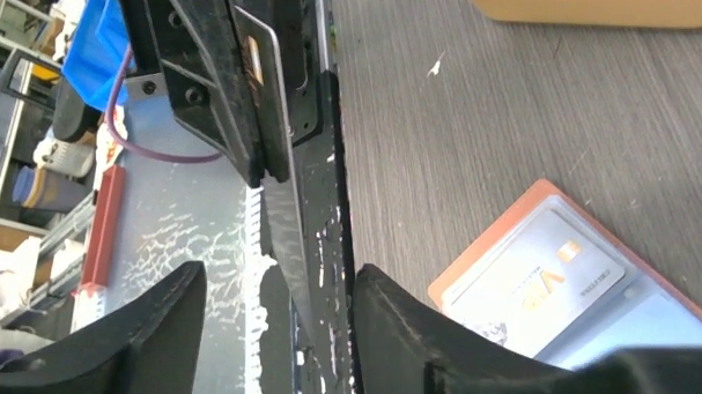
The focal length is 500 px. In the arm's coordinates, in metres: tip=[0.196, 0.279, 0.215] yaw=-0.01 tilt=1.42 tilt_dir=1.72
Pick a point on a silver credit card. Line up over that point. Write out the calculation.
Silver credit card: pixel (553, 270)
Going straight down, the gripper lands at: (539, 362)
Error right in the image ≈ 0.023 m
Error up in the image ≈ 0.044 m
Image right, in the arm's axes = (cos(yaw), sin(yaw)) = (cos(-0.01), sin(-0.01)) = (1.000, -0.010)
Image up, in the arm's axes = (-sin(yaw), cos(yaw)) = (0.010, 1.000)
Move = error right * image right + error up * image up = 0.023 * (1.000, -0.010) + 0.044 * (0.010, 1.000) = (0.023, 0.044) m
Goal = tip + move = (0.196, 0.279) + (0.023, 0.044) = (0.219, 0.323) m
Length of the move = sqrt(0.023^2 + 0.044^2) = 0.050 m
Lined up to begin with (within 0.02 m)? 0.050 >= 0.02, so no
